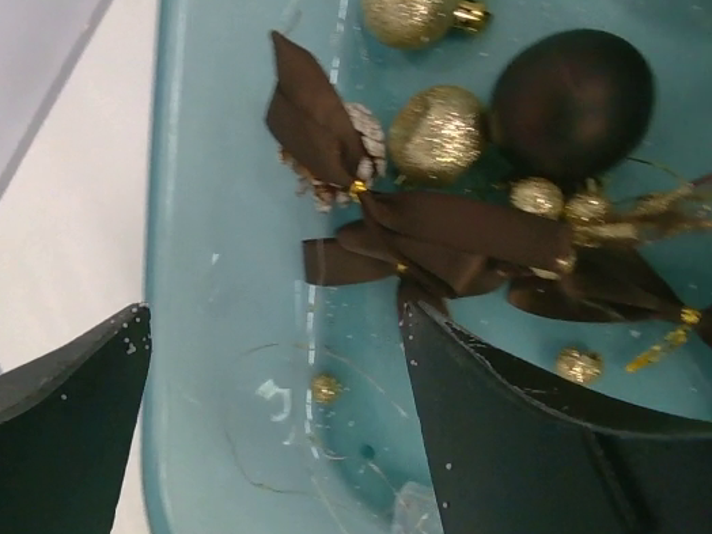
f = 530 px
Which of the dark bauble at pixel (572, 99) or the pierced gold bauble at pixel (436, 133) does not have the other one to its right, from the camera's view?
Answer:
The dark bauble.
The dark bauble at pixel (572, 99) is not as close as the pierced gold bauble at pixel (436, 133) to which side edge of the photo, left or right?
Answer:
Left.
